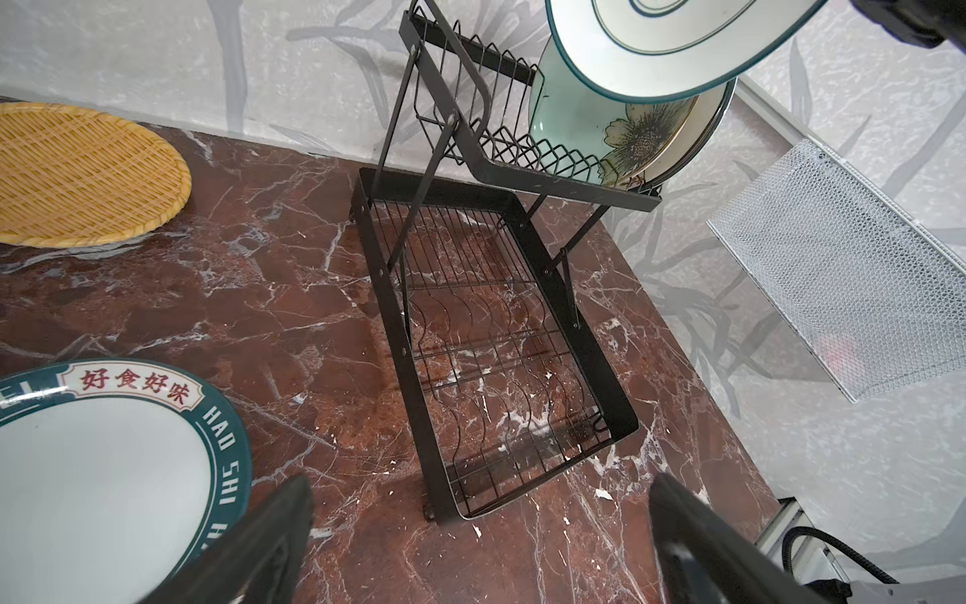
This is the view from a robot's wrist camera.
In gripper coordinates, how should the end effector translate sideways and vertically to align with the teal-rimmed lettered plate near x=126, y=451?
Left by 267 mm, then down by 121 mm.
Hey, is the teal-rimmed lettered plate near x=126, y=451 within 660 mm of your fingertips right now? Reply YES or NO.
YES.
